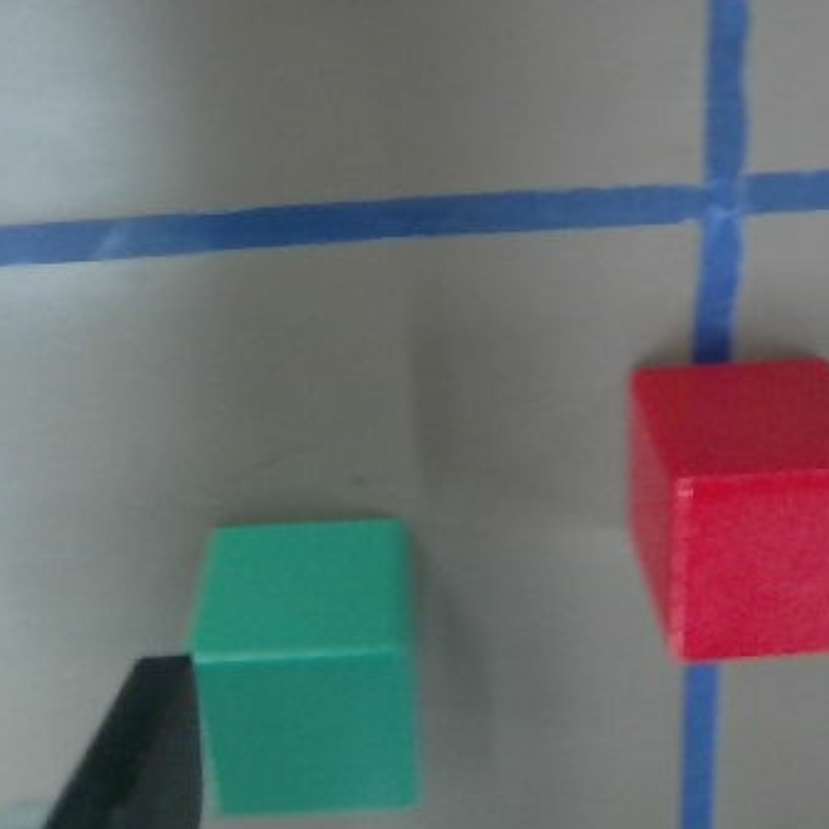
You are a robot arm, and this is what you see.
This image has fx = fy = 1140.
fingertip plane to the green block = 86 mm
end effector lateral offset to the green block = 45 mm left
